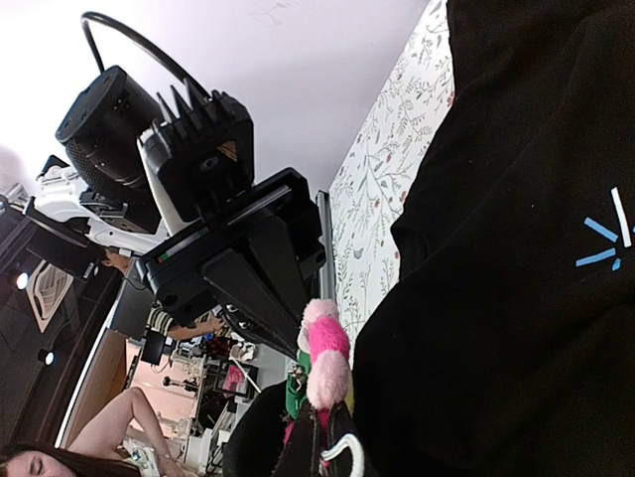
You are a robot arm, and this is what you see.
the surface at (77, 90) to the surface at (60, 303) straight line = 4.205 m
the surface at (77, 90) depth from viewpoint = 0.509 m
the surface at (266, 332) or the surface at (463, 21) in front = the surface at (266, 332)
the surface at (60, 303) depth from viewpoint = 3.398 m
